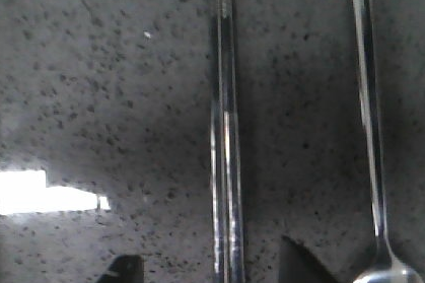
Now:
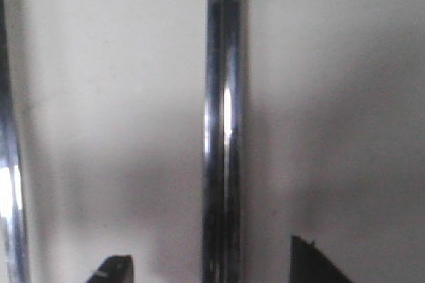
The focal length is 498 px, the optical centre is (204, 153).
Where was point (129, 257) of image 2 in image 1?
on the gripper
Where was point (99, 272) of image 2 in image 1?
on the gripper
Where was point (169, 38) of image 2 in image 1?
out of view
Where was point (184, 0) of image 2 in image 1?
out of view
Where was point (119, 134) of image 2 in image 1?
out of view
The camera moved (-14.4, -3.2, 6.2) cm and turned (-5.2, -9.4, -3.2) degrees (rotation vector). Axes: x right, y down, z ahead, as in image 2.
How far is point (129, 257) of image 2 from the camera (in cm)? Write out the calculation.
Same point in image 1: it moves with the camera, so can't triangulate
Estimated depth ≈ 11.4 cm
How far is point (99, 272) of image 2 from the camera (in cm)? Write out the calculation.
Same point in image 1: it moves with the camera, so can't triangulate
Estimated depth ≈ 10.2 cm
